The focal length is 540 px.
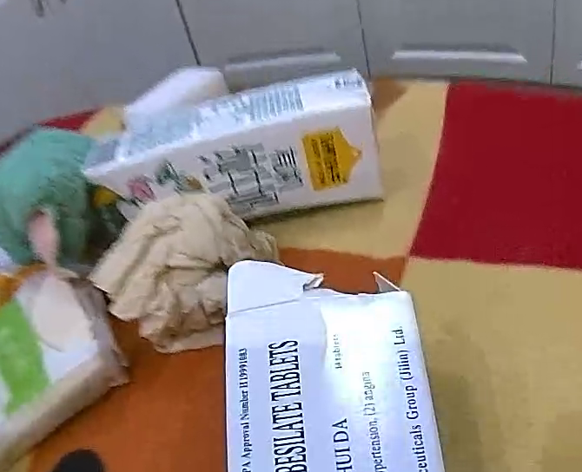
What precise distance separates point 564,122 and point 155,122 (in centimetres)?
19.8

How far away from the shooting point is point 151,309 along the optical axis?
170mm

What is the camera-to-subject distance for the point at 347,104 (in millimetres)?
198

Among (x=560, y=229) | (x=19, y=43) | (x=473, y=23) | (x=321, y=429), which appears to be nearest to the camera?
(x=321, y=429)

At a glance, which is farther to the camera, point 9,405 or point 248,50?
point 248,50

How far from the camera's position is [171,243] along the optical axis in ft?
0.57

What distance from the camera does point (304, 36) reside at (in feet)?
4.30

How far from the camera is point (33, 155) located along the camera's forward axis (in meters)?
0.20

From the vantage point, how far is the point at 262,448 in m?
0.10

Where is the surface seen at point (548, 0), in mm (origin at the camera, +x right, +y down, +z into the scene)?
(554, -581, 1050)

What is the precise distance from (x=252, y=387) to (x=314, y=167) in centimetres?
11.8

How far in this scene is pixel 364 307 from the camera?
120 millimetres

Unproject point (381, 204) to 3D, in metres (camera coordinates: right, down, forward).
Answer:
(0.038, -0.014, 0.225)

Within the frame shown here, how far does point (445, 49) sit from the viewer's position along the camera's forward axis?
1.23m

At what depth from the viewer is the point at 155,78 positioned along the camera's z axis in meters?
1.24

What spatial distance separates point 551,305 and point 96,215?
6.94 inches

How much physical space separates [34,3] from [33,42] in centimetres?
7.6

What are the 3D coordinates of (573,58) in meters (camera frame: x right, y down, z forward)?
(0.651, -0.472, 1.124)

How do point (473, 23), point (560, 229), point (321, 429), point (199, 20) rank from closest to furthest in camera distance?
point (321, 429), point (560, 229), point (473, 23), point (199, 20)

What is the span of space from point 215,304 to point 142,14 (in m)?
1.19

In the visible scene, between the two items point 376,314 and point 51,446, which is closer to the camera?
point 376,314

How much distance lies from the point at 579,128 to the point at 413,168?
9.5cm

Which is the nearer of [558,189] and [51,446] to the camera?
[51,446]
